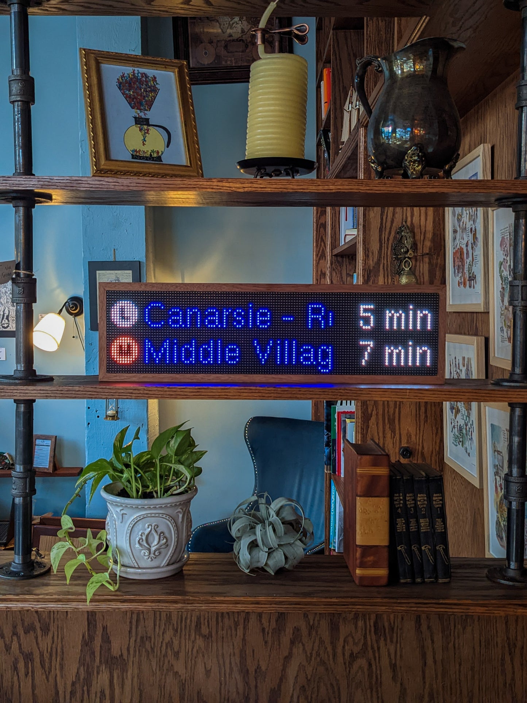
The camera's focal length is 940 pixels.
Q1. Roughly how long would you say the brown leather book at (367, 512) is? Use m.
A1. 0.22

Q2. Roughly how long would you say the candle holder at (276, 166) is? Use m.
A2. 0.13

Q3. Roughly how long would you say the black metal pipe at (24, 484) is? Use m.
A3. 0.27

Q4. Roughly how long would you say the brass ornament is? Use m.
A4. 0.13

